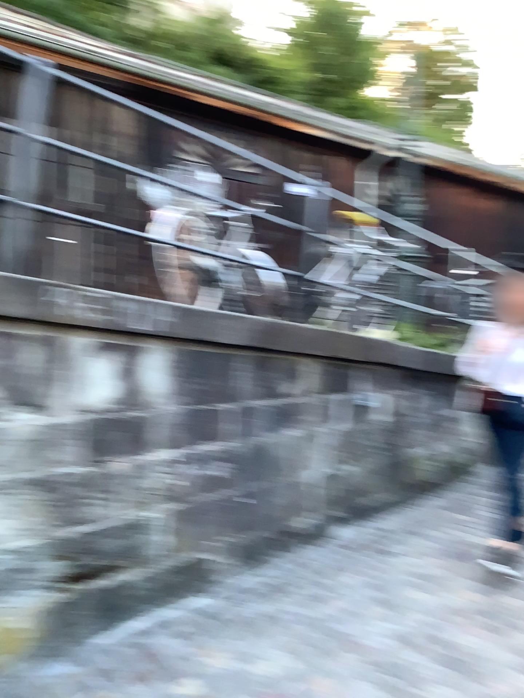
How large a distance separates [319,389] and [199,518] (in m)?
1.19

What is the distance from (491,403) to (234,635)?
201 centimetres

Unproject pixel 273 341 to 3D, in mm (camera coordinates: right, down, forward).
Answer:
(71, -3, 3426)

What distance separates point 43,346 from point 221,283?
183 cm

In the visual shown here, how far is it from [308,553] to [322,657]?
1.11 m

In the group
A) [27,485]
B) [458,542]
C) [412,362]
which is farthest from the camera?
[412,362]

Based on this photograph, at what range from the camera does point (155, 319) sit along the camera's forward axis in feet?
9.16

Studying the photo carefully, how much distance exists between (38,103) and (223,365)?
5.10 ft

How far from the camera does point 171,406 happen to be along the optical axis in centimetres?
295

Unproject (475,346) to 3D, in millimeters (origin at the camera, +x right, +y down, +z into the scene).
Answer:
(1328, 31, 3602)

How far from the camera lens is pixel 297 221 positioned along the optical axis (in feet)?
12.5

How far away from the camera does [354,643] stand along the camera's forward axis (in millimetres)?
2576

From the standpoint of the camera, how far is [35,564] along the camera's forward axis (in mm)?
2438

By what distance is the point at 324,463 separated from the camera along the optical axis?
388cm

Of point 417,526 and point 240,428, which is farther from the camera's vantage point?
point 417,526

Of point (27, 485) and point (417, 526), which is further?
point (417, 526)

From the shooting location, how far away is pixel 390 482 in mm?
4426

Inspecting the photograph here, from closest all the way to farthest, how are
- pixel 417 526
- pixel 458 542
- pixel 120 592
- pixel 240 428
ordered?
pixel 120 592
pixel 240 428
pixel 458 542
pixel 417 526

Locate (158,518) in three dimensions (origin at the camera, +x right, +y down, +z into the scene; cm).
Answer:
(-51, 88, 289)

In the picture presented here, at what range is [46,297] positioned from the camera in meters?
2.41

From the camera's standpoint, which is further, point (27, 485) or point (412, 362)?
point (412, 362)

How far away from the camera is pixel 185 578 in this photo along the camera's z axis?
3033 mm

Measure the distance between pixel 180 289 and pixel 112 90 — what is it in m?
1.33
